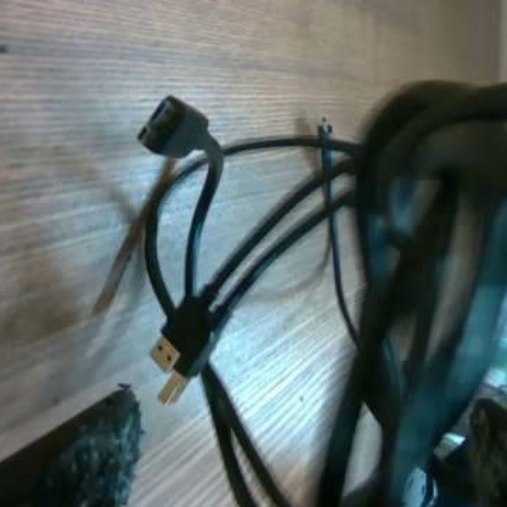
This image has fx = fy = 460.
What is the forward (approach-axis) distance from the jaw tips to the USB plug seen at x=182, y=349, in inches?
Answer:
2.7 inches
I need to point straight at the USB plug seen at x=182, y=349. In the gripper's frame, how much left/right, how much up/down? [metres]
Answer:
0.048 metres left, 0.036 metres down
